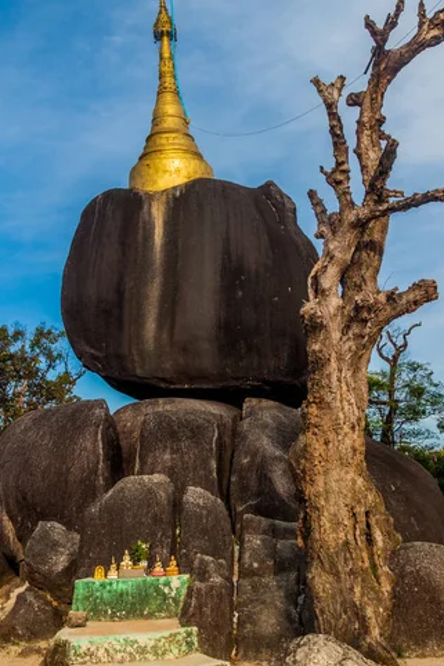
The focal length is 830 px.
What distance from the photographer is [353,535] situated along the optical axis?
803 centimetres

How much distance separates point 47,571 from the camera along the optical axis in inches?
395

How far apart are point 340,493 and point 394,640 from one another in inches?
69.1

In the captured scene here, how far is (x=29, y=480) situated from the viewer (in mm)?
12097

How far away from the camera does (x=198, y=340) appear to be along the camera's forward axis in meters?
13.3

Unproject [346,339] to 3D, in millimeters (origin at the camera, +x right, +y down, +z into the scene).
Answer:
(1306, 66, 8756)

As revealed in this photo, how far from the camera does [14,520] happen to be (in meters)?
12.4

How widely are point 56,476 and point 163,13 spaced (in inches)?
421

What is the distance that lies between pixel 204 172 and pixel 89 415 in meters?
5.35

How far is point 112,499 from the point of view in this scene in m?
10.2

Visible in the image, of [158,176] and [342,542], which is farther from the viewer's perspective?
[158,176]

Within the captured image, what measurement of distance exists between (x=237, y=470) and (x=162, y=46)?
32.2ft

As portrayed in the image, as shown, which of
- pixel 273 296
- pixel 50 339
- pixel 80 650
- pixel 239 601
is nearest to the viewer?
pixel 80 650

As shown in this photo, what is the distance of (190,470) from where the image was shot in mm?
11517

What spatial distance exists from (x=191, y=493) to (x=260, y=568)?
130cm

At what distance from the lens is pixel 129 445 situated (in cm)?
1235

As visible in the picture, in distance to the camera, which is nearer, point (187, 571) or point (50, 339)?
point (187, 571)

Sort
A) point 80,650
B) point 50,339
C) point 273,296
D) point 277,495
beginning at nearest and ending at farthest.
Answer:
point 80,650
point 277,495
point 273,296
point 50,339

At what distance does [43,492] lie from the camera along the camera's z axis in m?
11.8

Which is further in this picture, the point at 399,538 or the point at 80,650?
the point at 399,538

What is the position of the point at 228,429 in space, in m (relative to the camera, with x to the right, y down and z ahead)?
(0.10, 1.42, 12.28)

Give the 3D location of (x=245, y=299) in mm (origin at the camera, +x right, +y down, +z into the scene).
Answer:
(381, -549, 13539)

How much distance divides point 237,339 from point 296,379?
4.00 feet
